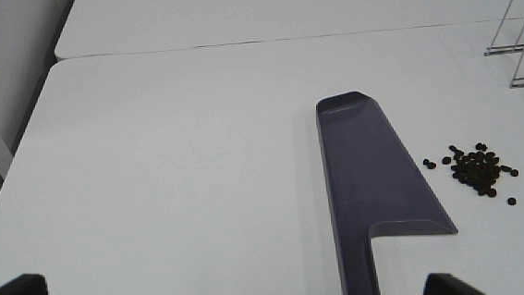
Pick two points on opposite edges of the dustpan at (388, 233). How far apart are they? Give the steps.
Actual size ≈ 11.9 cm
Edge pixels: (335, 242), (454, 224)
Apparent size = sqrt((454 - 335)^2 + (242 - 224)^2) = 120 px
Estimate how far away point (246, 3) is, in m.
0.77
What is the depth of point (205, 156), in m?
0.54
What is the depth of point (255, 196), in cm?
49.4
